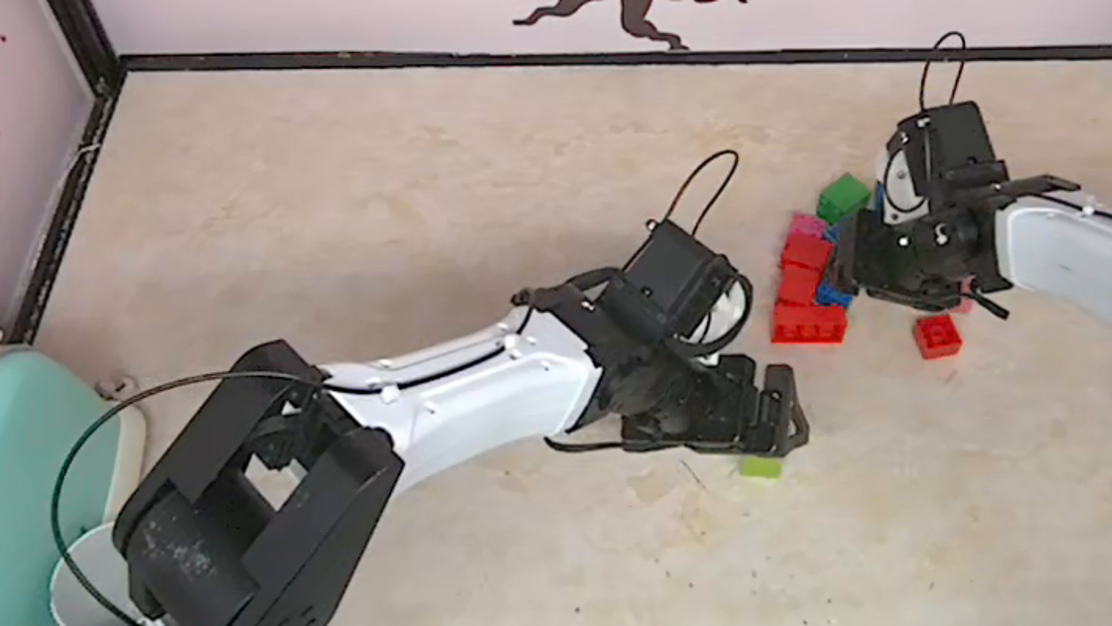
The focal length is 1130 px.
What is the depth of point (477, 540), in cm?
90.3
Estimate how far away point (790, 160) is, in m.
1.15
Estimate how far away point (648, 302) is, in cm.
72.9
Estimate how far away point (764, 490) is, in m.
0.92
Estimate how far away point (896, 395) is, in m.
0.98
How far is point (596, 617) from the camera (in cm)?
86.3
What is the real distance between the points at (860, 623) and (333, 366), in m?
0.52
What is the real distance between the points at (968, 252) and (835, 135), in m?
0.41
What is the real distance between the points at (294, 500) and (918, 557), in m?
0.58
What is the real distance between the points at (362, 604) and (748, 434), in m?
0.33
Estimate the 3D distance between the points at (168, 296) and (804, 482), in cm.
59.9
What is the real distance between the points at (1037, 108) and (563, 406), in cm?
77.0
